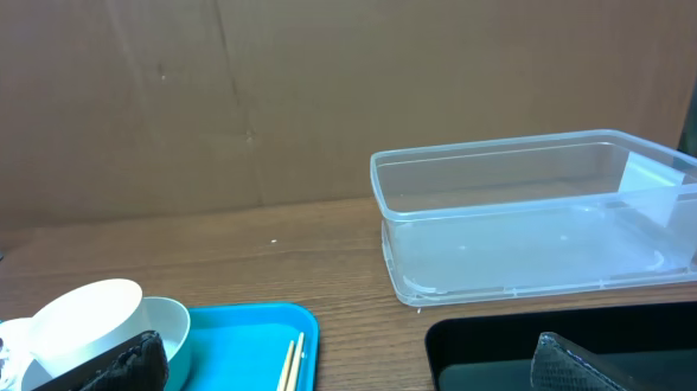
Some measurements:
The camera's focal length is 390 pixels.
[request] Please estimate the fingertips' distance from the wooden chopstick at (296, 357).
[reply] The wooden chopstick at (296, 357) lies roughly 10.1 in from the fingertips.
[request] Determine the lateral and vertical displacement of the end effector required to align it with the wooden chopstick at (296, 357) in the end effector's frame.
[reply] The alignment correction needed for the wooden chopstick at (296, 357) in the gripper's own frame is 1.8 in to the left and 7.1 in down.
